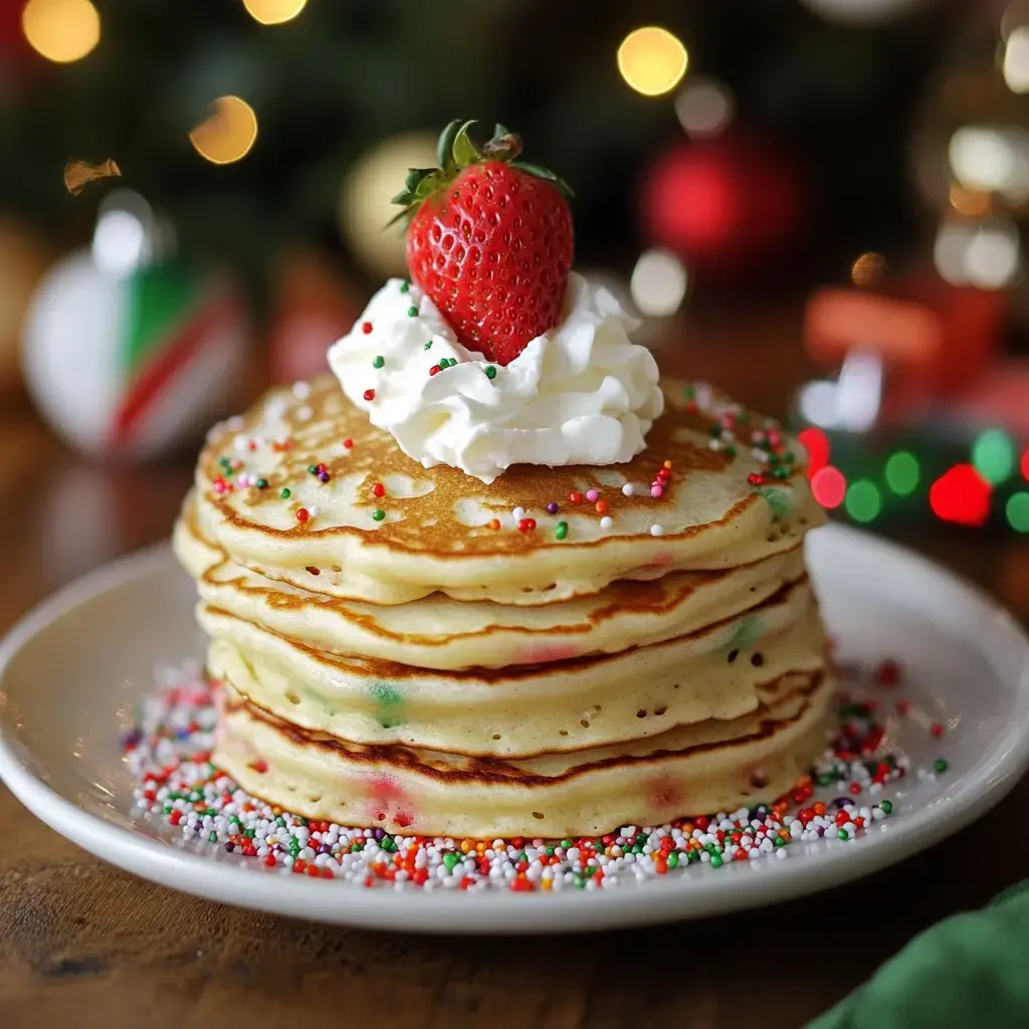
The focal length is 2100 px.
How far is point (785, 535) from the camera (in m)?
0.402
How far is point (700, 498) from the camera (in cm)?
39.6
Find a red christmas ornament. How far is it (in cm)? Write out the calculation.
Pixel: (723, 204)
Edge pixels: (640, 200), (799, 206)
Apparent span = √((799 - 640)² + (206 - 200)²) = 159 px
Real span ≈ 5.7 cm
Depth = focal length × real span / apparent span = 2100 × 5.7 / 159 = 75.3 cm
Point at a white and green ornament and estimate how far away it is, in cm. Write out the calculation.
Pixel: (131, 347)
Edge pixels: (97, 221), (170, 450)
Apparent span = √((170 - 97)² + (450 - 221)²) = 240 px
Real span ≈ 6.9 cm
Depth = focal length × real span / apparent span = 2100 × 6.9 / 240 = 60.4 cm
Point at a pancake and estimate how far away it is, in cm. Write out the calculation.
Pixel: (462, 505)
Edge pixels: (189, 505), (817, 505)
Apparent span = 817 - 189 = 628 px
Real span ≈ 11.8 cm
Depth = focal length × real span / apparent span = 2100 × 11.8 / 628 = 39.5 cm
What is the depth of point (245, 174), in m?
0.727
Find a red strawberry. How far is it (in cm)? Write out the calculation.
Pixel: (488, 241)
Edge pixels: (460, 122), (516, 356)
Apparent span = √((516 - 460)² + (356 - 122)²) = 241 px
Real span ≈ 4.6 cm
Depth = focal length × real span / apparent span = 2100 × 4.6 / 241 = 40.1 cm
